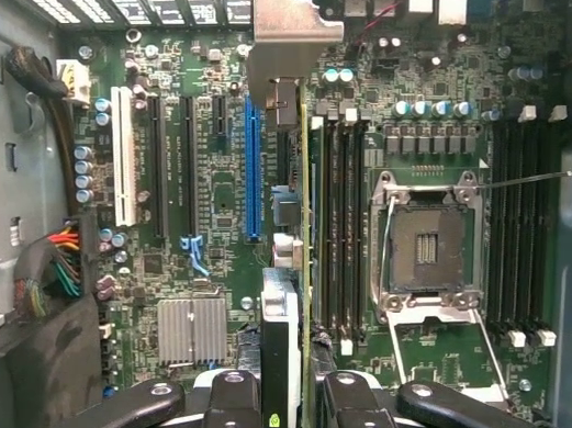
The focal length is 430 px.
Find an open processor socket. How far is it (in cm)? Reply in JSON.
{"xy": [427, 246], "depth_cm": 28.9}
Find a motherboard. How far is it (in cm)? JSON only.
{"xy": [197, 198], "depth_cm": 28.1}
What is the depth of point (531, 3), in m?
0.254
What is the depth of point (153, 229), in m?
0.284
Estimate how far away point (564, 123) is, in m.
0.280
